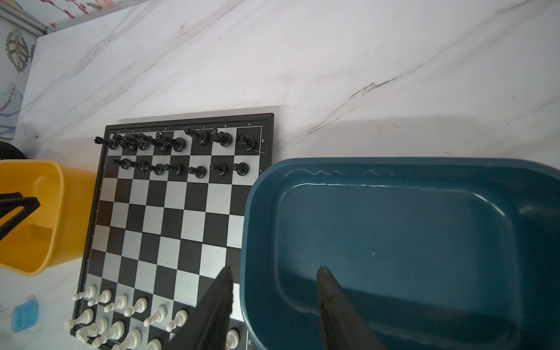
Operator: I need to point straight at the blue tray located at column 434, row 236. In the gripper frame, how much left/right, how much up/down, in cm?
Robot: Move 16.0 cm to the right and 5.6 cm down.
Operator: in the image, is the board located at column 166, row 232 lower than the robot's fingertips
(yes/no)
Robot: No.
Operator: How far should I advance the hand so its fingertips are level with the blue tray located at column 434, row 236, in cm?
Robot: 7.8 cm or so.
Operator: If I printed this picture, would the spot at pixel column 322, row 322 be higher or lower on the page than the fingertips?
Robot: The spot at pixel column 322, row 322 is lower in the picture.
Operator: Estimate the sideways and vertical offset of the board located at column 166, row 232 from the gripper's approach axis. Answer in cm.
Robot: The alignment correction needed for the board located at column 166, row 232 in gripper coordinates is 14.5 cm to the left and 11.3 cm down.
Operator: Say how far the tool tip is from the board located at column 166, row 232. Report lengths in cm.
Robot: 23.4 cm.
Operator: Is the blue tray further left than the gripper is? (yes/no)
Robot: No.
